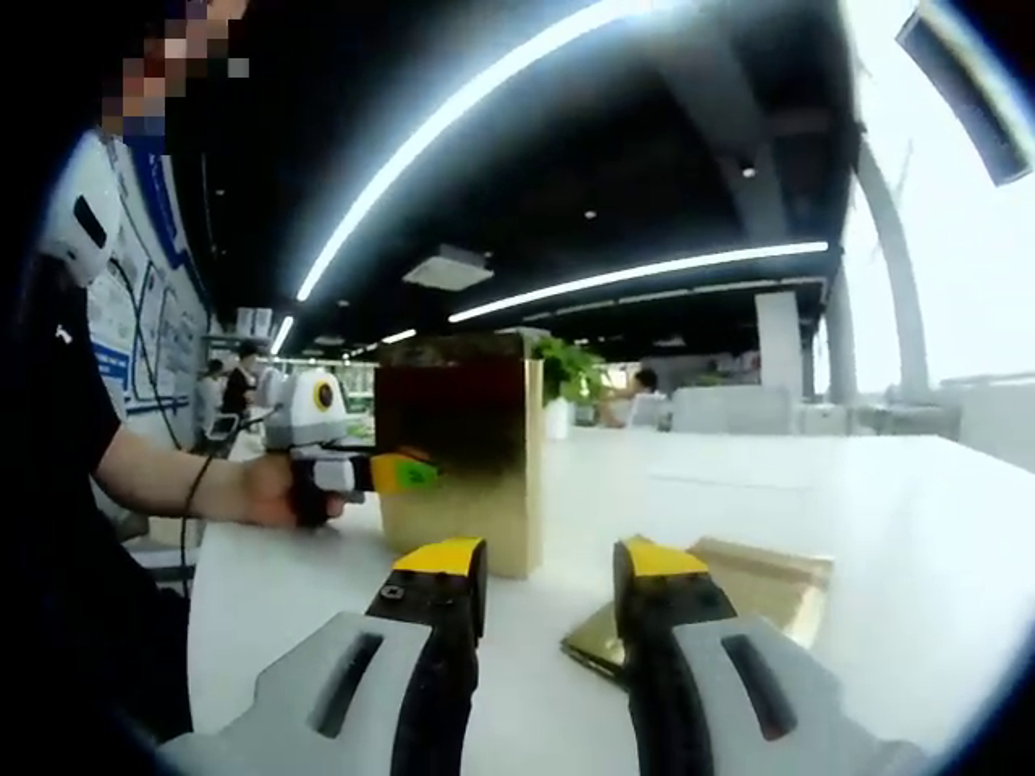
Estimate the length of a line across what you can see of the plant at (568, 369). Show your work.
Actual size ≈ 16.5 cm
Edges: (568, 343), (568, 400)
Size in pixels = 400 − 343 = 57 px
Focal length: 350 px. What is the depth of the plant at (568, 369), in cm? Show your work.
Depth = focal length × actual size ÷ size in pixels = 350 × 16.5 ÷ 57 = 101.3 cm
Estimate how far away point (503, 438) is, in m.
0.223
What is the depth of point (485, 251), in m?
4.075
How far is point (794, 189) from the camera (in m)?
2.252
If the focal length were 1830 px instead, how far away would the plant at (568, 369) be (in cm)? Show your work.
Depth = focal length × actual size ÷ size in pixels = 1830 × 16.5 ÷ 57 = 529.7 cm
